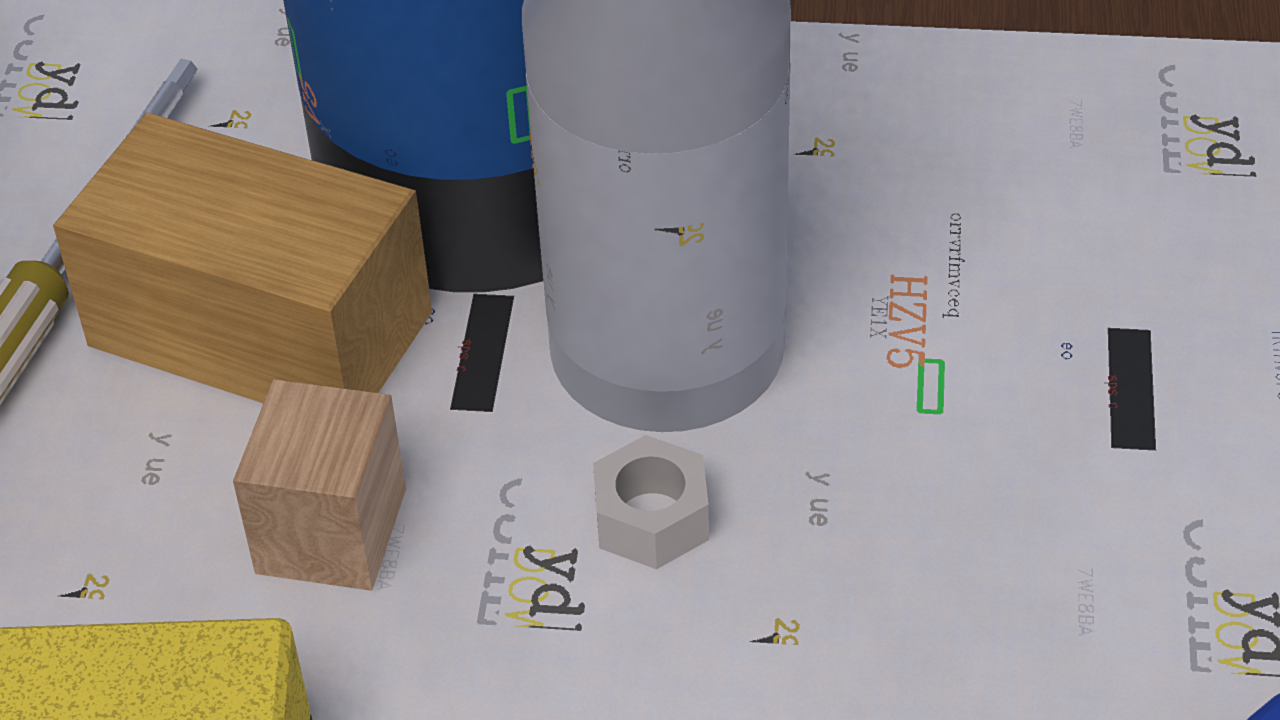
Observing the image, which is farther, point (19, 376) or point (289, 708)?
point (19, 376)

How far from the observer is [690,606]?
569 mm

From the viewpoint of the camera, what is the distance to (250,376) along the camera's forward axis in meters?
0.61

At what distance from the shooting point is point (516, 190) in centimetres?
61.4

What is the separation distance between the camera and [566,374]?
1.998ft

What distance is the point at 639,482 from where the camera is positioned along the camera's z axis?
588mm

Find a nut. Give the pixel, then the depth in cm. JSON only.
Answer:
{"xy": [648, 476], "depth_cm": 58.7}

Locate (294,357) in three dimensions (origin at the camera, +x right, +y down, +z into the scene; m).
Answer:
(-0.082, -0.001, 0.594)

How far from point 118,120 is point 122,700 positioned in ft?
0.74

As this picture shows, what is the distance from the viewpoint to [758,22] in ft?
1.74

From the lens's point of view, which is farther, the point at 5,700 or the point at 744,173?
the point at 744,173

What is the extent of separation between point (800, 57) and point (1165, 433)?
0.16 metres

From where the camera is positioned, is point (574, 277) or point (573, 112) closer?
point (573, 112)

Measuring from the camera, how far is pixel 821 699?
0.55 meters

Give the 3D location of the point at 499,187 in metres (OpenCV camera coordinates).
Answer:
(-0.034, -0.042, 0.612)

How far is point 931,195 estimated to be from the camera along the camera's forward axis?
657 millimetres

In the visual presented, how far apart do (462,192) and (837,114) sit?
0.397 ft

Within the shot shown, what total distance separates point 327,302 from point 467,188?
0.05m
